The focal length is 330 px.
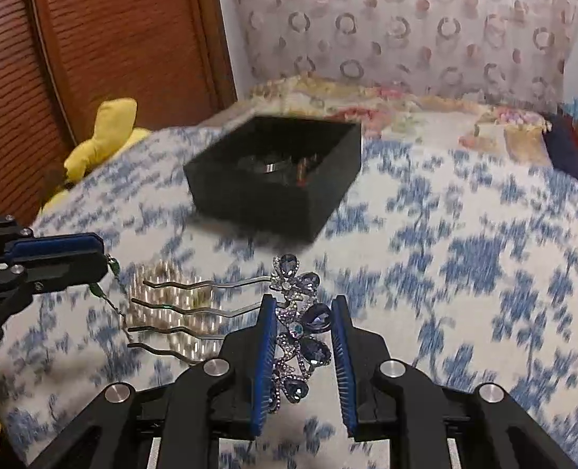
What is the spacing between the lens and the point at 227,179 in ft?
0.87

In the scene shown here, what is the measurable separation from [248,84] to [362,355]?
253.9cm

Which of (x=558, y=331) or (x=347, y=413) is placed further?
(x=558, y=331)

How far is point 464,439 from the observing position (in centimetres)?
6.0

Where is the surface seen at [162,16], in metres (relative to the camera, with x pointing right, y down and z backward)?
(-0.493, -0.819, -0.962)

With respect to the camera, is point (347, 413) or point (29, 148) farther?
point (29, 148)

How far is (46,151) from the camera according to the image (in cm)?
74.2

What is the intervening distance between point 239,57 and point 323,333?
2.47 metres

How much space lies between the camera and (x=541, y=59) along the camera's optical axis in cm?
129.0

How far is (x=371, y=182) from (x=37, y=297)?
0.37 metres

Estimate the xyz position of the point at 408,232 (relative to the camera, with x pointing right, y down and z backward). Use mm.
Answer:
(100, -1, -261)

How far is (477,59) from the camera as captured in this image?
153.2 centimetres

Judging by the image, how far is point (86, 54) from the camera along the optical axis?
2.433 ft

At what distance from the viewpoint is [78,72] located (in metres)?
0.74

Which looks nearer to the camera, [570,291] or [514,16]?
[570,291]

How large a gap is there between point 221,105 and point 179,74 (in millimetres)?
333

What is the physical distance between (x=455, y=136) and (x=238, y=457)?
1.11m

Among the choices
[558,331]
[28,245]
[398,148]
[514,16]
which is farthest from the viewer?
[514,16]

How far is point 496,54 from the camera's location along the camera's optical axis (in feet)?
4.74

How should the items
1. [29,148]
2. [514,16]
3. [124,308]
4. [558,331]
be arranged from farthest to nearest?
1. [514,16]
2. [29,148]
3. [124,308]
4. [558,331]

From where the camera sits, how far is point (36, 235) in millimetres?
345

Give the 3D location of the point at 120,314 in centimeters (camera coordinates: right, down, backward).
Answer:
(-13.6, 6.4, -23.1)
